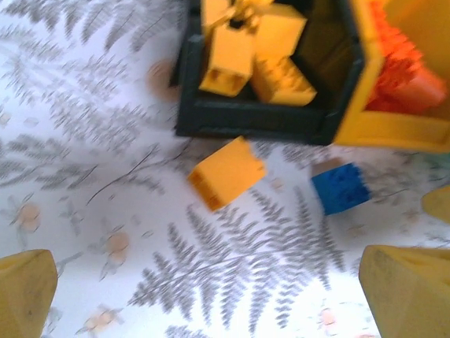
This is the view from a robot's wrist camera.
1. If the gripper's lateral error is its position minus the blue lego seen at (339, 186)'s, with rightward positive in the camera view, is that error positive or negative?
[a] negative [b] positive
[a]
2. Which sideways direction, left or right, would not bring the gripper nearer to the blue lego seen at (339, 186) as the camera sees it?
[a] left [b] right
[a]
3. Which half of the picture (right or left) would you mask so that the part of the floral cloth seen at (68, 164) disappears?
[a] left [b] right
[a]
